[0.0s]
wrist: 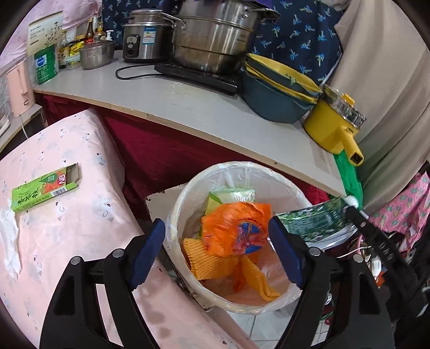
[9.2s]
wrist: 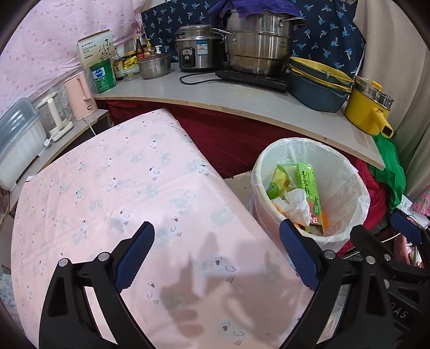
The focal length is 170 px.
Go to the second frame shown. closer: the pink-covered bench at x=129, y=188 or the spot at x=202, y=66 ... the pink-covered bench at x=129, y=188
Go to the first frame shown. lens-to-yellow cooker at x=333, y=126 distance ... 35 cm
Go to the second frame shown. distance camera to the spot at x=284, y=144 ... 34 cm
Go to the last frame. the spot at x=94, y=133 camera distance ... 56 cm
